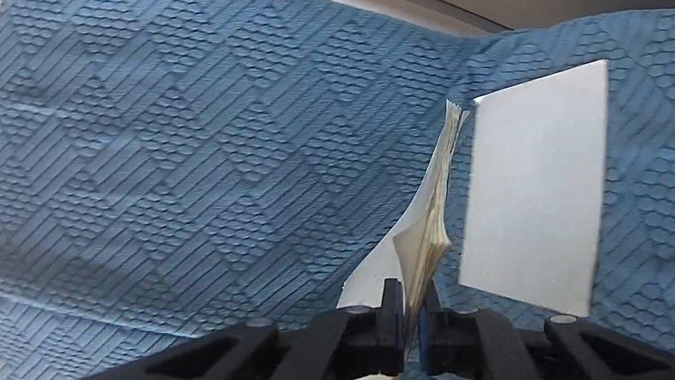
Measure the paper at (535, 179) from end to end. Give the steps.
Actual span ≈ 19.3 cm
Edge pixels: (525, 302), (545, 77)
Span in pixels = √((545 − 525)² + (302 − 77)²) = 226 px
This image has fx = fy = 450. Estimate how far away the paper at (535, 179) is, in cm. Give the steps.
Distance = focal length × actual span ÷ span in pixels = 450 × 19.3 ÷ 226 = 38.4 cm
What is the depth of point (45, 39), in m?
0.317
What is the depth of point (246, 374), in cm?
7.2
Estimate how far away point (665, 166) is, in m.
0.256
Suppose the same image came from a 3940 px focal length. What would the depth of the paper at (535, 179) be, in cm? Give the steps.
Distance = focal length × actual span ÷ span in pixels = 3940 × 19.3 ÷ 226 = 336.5 cm
